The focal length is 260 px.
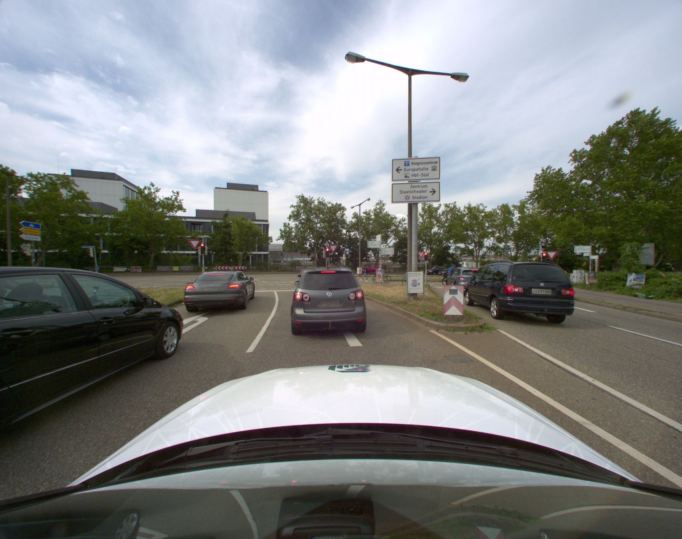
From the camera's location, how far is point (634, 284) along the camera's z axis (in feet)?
48.7

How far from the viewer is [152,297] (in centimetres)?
385

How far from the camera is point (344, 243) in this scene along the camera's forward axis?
45.0 metres

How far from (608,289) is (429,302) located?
1638 centimetres

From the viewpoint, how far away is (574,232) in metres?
31.5

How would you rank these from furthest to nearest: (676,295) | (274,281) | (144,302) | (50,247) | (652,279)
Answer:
(50,247) > (274,281) > (652,279) > (676,295) > (144,302)

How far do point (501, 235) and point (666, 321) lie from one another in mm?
62237

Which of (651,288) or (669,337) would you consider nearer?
(669,337)

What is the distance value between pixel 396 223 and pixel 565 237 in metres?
23.8

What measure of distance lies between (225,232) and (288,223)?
400 inches

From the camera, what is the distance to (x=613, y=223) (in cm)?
3240

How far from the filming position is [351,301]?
5588 mm

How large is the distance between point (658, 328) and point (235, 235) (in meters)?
44.8

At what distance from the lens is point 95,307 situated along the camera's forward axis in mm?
3058

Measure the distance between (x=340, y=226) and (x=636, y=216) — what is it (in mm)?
42798

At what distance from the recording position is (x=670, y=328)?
6.82m

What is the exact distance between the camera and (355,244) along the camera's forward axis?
4647 centimetres

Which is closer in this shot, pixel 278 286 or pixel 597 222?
pixel 278 286

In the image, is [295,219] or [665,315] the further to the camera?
[295,219]

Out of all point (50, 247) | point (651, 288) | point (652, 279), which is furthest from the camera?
point (50, 247)

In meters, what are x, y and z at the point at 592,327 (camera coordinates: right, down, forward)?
(6.42, 1.53, 6.65)

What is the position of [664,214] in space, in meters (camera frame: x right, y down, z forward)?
(36.52, -6.07, 29.24)

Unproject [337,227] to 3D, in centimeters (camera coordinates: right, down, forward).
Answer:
(-142, -668, 4261)
